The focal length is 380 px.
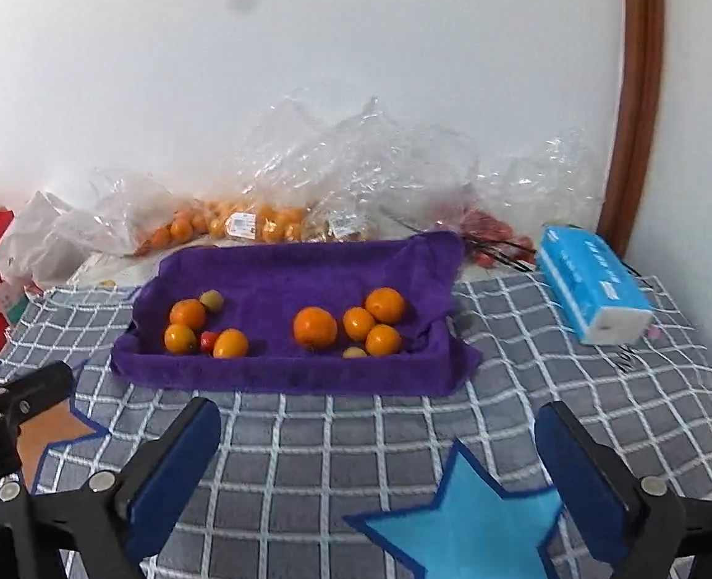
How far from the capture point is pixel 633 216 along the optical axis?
0.55m

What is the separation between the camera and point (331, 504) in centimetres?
24.1

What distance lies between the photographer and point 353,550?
0.691ft

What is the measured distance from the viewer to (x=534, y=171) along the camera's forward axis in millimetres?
514

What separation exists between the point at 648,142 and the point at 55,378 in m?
0.77

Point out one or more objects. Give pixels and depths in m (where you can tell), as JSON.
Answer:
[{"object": "blue tissue pack", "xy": [594, 289], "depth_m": 0.337}, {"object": "towel", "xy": [297, 307]}]

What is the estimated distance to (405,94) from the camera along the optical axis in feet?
1.76

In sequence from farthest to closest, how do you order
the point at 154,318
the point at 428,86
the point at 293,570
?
the point at 428,86
the point at 154,318
the point at 293,570

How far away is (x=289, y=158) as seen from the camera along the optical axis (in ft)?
1.80

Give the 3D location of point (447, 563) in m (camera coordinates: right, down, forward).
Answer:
(0.058, 0.181, 0.199)

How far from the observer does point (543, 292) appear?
41.2cm

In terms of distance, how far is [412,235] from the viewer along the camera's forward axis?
0.50 meters

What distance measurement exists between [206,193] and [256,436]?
1.623 feet

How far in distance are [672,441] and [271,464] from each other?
35.4 cm

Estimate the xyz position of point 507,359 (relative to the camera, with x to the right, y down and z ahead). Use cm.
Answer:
(14.3, 6.7, 33.8)

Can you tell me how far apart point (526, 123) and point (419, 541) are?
60.6cm

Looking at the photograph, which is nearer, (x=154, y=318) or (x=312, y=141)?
(x=154, y=318)

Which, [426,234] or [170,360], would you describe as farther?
[426,234]
